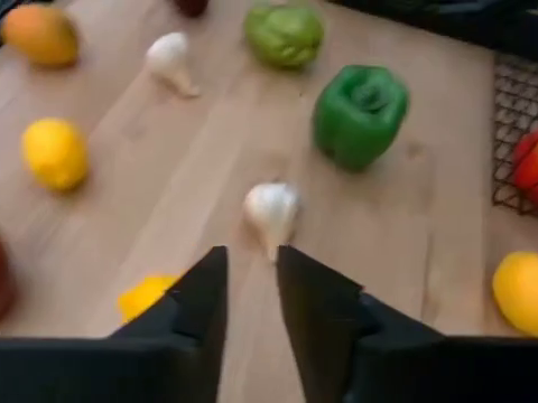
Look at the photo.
Which side of the white garlic bulb needs a block so the yellow lemon can't slide sideways into it, right or left, from the camera's view?
1. right
2. left
-> 2. left
To approach the yellow lemon from the side facing the white garlic bulb, do I come in from the left or right, in the camera view?
1. left
2. right
-> 2. right
